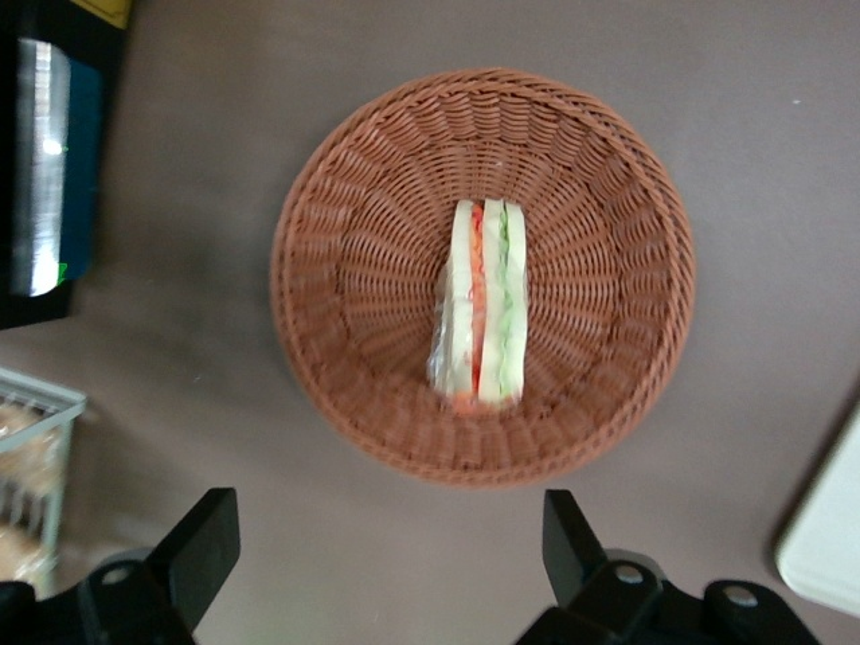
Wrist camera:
The left-right offset of the round reddish-brown basket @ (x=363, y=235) with respect to the end effector is 4.1 cm to the left.
The round reddish-brown basket lies ahead of the gripper tips, along the gripper axis, by 25.8 cm.
To face the round reddish-brown basket head-on, the arm should shift in its camera frame up.
